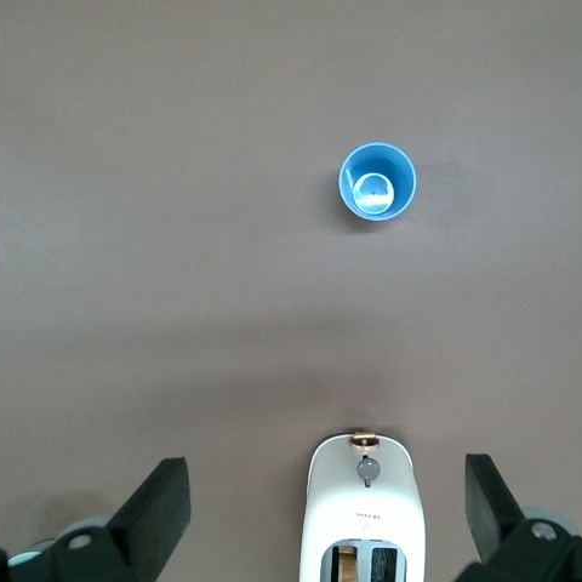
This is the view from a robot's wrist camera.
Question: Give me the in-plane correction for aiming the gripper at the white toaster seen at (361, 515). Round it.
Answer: Right by 1 in / down by 8 in

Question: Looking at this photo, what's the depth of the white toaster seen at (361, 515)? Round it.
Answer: 19 in

